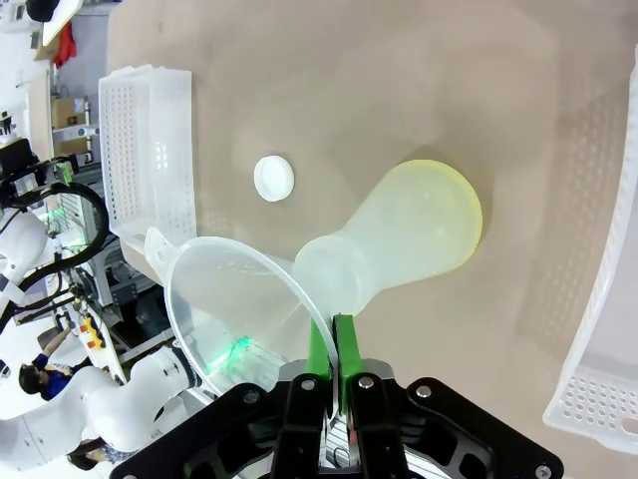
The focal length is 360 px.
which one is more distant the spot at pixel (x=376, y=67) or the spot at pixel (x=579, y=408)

The spot at pixel (x=376, y=67).

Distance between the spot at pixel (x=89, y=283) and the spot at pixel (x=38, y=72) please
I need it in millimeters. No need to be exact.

3249mm.

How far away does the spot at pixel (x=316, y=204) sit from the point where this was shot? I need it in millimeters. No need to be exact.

399mm.

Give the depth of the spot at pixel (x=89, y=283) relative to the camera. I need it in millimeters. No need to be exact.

1565mm.

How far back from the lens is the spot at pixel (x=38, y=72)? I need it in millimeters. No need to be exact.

2847mm.

